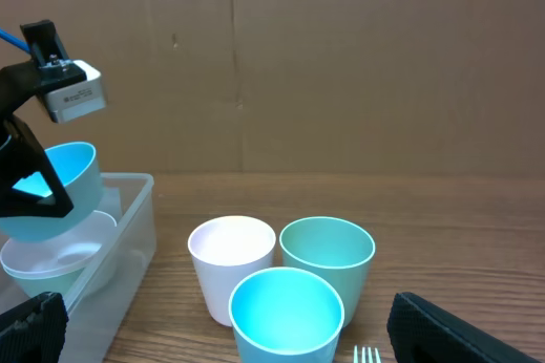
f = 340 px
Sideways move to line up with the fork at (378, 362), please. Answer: right by 12.6 centimeters
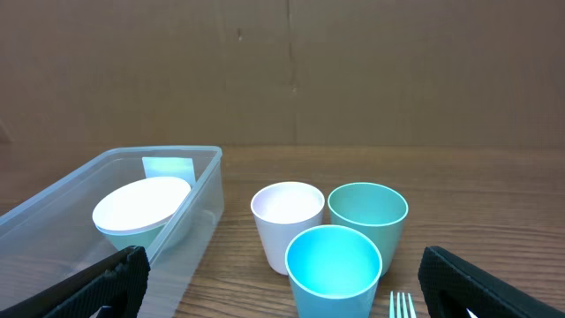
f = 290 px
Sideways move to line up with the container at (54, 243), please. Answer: left by 26.3 centimeters
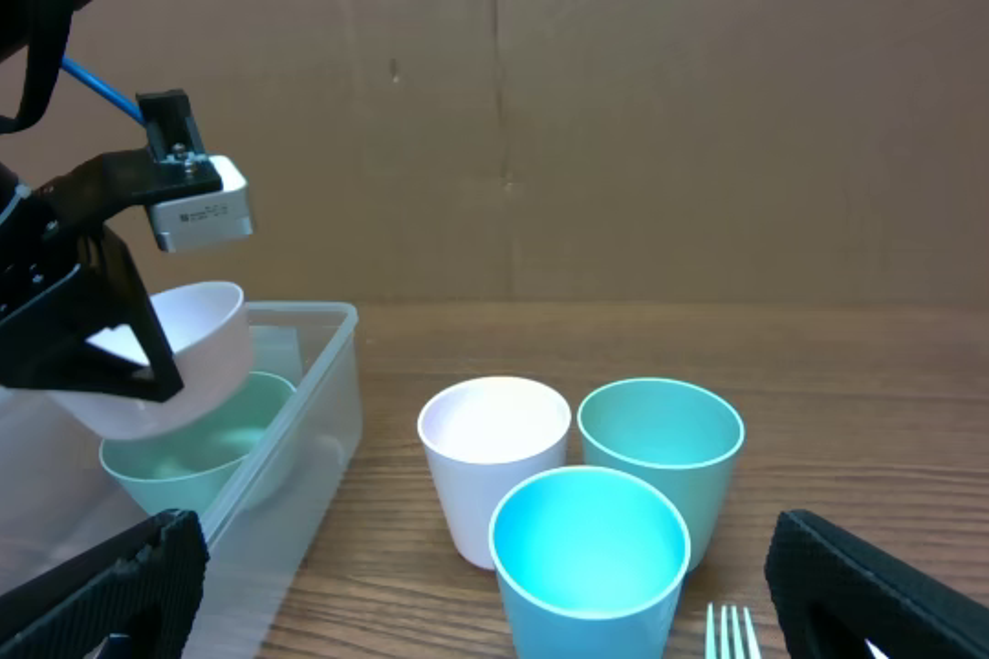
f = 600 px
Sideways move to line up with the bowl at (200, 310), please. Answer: left by 18.6 centimeters
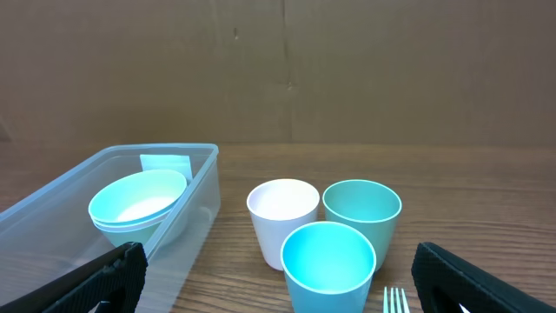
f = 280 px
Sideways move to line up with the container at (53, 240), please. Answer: left by 26.3 centimeters
